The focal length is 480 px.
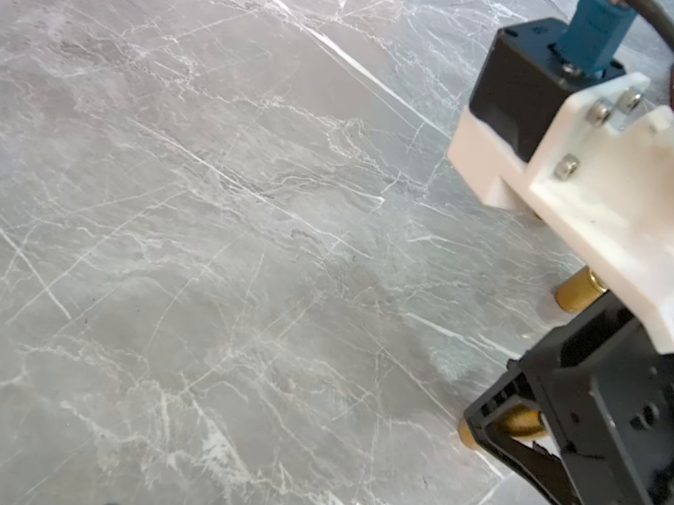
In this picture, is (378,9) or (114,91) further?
(378,9)

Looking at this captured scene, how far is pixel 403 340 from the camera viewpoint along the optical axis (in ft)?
0.823

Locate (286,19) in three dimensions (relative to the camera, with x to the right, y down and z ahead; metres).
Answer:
(-0.033, -0.145, 0.327)

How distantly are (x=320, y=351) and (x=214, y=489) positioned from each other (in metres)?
0.073

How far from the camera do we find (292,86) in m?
0.306

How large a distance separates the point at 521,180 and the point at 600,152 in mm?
22

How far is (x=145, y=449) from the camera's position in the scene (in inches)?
8.50

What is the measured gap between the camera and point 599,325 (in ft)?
0.453

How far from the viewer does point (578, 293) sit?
10.09 inches

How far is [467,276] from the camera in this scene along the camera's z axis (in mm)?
271

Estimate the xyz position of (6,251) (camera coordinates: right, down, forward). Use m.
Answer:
(-0.156, -0.001, 0.242)

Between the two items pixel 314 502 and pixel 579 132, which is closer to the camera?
pixel 579 132

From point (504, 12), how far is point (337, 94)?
6.34 inches

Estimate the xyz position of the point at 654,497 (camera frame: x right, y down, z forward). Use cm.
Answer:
(7.6, 5.5, 11.0)

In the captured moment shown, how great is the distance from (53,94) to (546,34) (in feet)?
0.848

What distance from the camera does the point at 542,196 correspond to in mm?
133

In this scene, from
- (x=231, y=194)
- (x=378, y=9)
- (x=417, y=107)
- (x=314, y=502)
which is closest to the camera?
(x=314, y=502)

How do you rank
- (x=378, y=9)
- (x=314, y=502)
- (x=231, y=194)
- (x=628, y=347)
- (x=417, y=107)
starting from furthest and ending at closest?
(x=378, y=9) > (x=417, y=107) > (x=231, y=194) > (x=314, y=502) > (x=628, y=347)

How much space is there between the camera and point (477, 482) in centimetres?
22.8

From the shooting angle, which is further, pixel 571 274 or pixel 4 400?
pixel 571 274

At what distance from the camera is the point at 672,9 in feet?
1.320

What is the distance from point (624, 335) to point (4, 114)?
0.997ft

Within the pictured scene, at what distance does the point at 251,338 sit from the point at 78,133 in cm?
14.3
